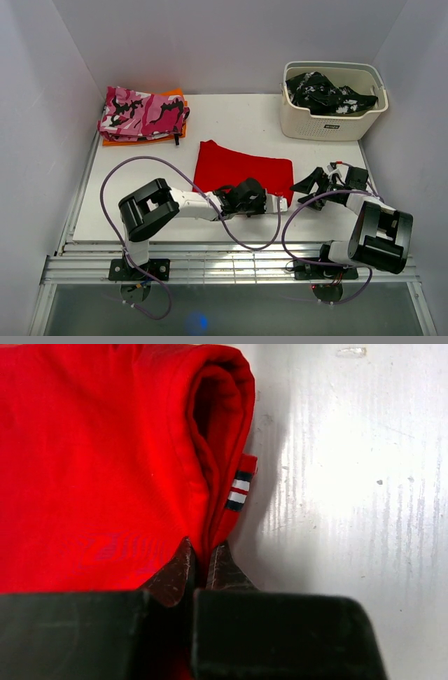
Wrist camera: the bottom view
What's the distance from my viewpoint to the spot at pixel (122, 442)? Roughly is fine.
About 7 inches

Depth of the small striped tag at (240, 489) from the viewer? Roughly is fine.
About 5 inches

What's the z-distance of the spot at pixel (301, 377) from the camera? Roughly is fine.
About 6 inches

Please give distance of the spot at pixel (436, 496) from the spot at pixel (268, 491). Roughly is fine.
About 3 inches

If you measured from the camera, how much farther would the spot at pixel (39, 478) be than the spot at pixel (268, 491)? Roughly is fine.
About 2 inches

Tell me how far into the scene the spot at pixel (198, 546) sits, measured from the camera. Roughly is fine.
About 5 inches

How far apart, point to point, are the small striped tag at (240, 489) and the spot at pixel (122, 442)? Roughly is fine.
About 4 inches

Estimate depth: the spot at pixel (436, 496). Roughly is fine.
About 5 inches

